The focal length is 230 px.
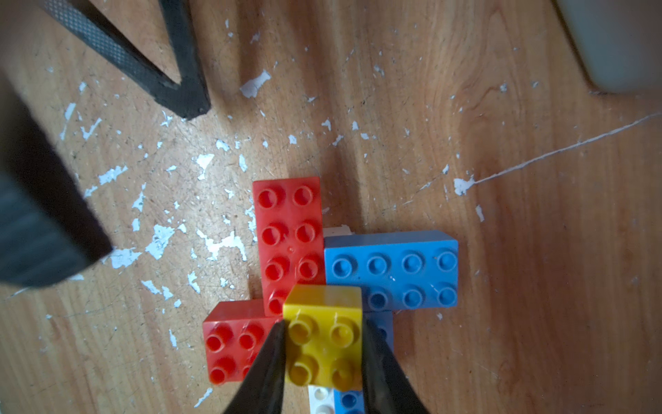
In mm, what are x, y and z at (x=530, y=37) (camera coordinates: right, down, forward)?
(113, -85, 127)

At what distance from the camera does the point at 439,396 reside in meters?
0.16

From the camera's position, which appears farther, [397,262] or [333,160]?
[333,160]

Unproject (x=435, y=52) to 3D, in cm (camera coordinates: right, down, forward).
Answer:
(6.2, -7.8, 12.9)

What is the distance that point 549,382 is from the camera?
0.501 ft

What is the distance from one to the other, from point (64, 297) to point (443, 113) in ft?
0.87

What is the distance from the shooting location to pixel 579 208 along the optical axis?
138mm

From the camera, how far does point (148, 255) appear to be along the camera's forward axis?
14.9 cm

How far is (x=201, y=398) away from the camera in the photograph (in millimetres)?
161

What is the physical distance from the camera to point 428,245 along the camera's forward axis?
0.343 ft

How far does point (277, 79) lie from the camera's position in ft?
0.44

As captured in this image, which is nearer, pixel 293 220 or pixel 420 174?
pixel 293 220

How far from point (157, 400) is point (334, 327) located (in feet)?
0.55

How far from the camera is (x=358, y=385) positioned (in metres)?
0.09

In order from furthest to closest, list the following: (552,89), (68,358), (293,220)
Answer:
(68,358)
(552,89)
(293,220)

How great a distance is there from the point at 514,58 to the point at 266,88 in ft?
0.46

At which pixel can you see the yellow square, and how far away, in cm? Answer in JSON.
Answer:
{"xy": [323, 351], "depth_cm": 8.7}

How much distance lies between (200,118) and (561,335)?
258 mm
